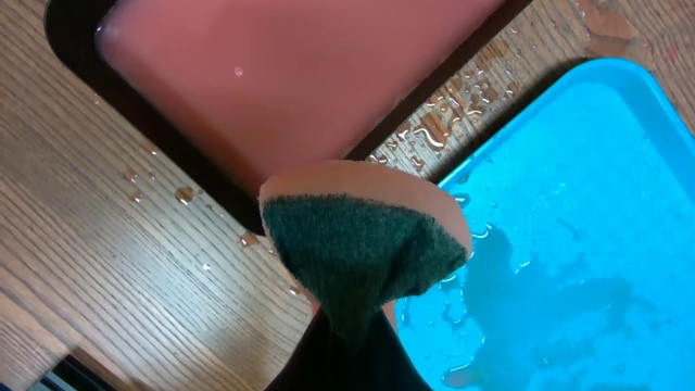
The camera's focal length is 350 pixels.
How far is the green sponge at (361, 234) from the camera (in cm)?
8.0
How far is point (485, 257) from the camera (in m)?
0.279
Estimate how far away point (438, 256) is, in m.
0.081
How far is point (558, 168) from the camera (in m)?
0.266
